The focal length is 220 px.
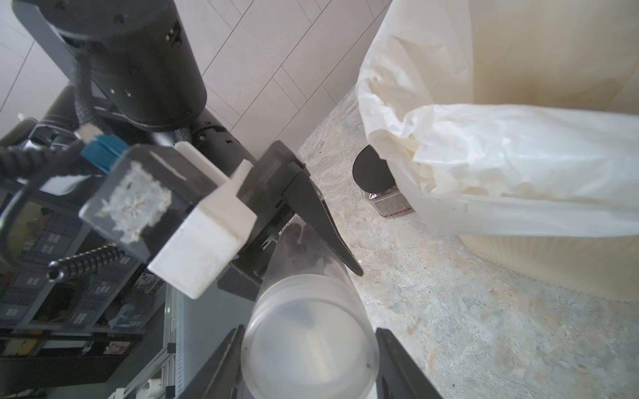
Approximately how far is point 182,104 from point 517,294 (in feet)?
1.372

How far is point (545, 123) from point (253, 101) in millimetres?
686

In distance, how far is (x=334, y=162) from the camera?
0.600 m

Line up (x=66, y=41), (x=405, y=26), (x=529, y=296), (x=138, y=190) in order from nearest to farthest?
(x=138, y=190) → (x=66, y=41) → (x=405, y=26) → (x=529, y=296)

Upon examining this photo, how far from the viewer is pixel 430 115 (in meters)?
0.110

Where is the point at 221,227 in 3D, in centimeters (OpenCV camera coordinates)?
(-3.1, 0.5, 7.7)

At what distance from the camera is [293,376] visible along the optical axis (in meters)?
0.085

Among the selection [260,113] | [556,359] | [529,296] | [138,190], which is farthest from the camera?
[260,113]

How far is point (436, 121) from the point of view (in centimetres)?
10.7

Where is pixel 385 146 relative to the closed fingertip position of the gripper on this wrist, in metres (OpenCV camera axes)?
(0.043, -0.086, 0.033)

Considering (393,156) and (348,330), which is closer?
(348,330)

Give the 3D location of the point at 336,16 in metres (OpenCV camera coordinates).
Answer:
(0.072, -0.488, 0.600)

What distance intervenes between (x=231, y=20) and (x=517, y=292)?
0.739 m

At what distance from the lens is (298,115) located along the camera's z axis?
72.5 centimetres

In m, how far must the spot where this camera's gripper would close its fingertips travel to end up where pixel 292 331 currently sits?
0.016

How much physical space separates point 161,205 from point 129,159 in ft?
0.053

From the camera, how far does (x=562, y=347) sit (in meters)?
0.252

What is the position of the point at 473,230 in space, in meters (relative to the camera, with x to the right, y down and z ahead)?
(0.103, 0.011, 0.140)

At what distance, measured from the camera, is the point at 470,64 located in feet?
0.677

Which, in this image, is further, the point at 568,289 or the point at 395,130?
the point at 568,289

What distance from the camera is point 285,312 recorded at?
0.083 meters

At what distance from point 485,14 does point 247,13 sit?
526 mm

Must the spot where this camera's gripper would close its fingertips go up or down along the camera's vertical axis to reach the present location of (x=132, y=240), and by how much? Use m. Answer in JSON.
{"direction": "up", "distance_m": 0.042}

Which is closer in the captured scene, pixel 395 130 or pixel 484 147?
pixel 484 147

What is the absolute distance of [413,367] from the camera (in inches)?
2.79

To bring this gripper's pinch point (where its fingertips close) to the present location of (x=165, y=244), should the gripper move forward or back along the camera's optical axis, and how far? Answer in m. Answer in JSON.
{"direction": "back", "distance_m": 0.019}

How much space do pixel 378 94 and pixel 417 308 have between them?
323 mm
